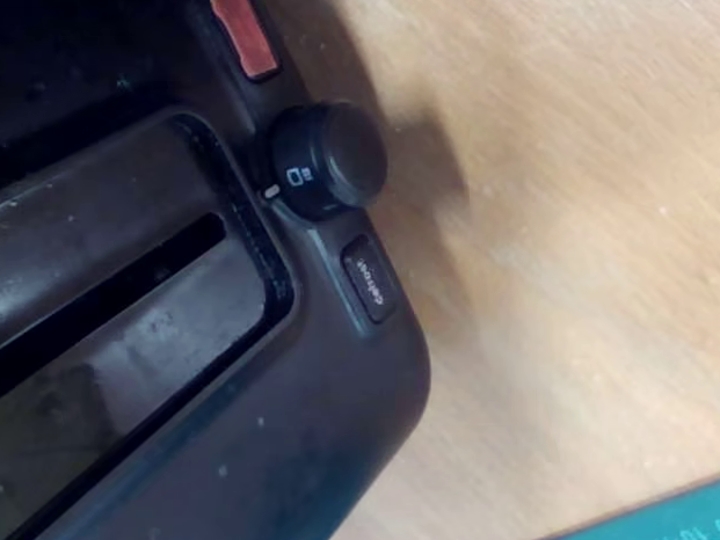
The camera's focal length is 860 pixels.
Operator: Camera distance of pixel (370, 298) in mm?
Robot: 288 millimeters
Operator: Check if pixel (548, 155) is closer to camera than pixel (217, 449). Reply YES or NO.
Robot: NO
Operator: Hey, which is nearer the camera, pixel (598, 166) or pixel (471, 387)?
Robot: Pixel (598, 166)
